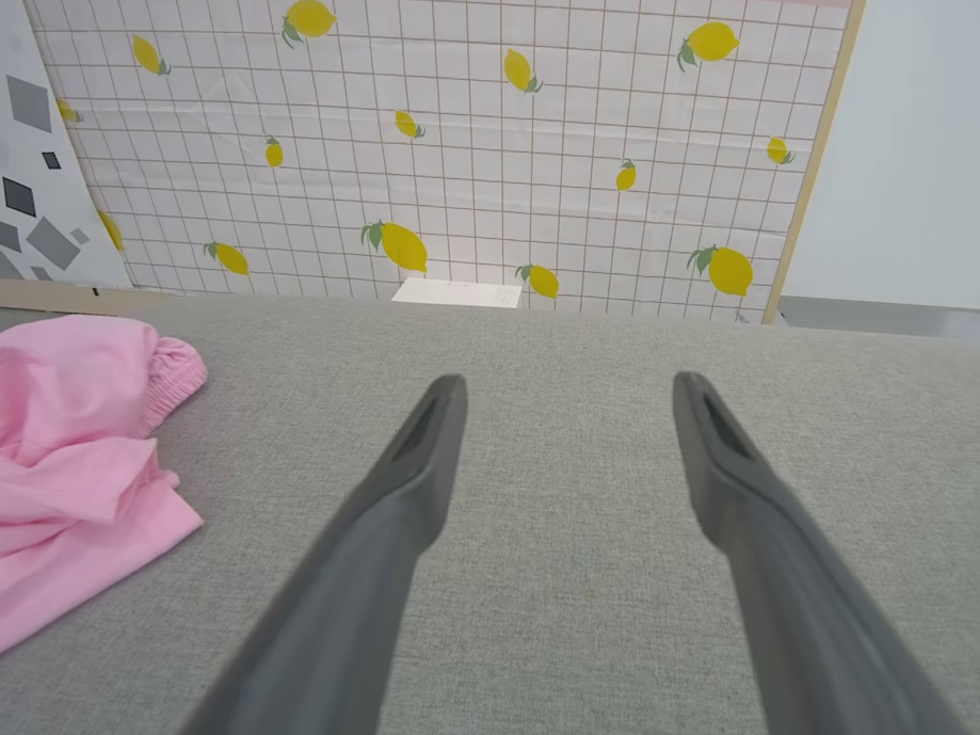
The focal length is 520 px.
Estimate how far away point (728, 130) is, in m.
0.79
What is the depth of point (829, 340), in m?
0.43
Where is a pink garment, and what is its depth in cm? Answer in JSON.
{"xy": [26, 507], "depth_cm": 20.0}
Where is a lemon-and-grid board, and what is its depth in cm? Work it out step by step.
Pixel: (343, 141)
Edges: (78, 155), (809, 155)
Apparent span = 809 - 78 = 731 px
Real span: about 124.9 cm
Depth = focal length * real span / apparent span = 520 * 124.9 / 731 = 88.8 cm
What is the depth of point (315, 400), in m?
0.33
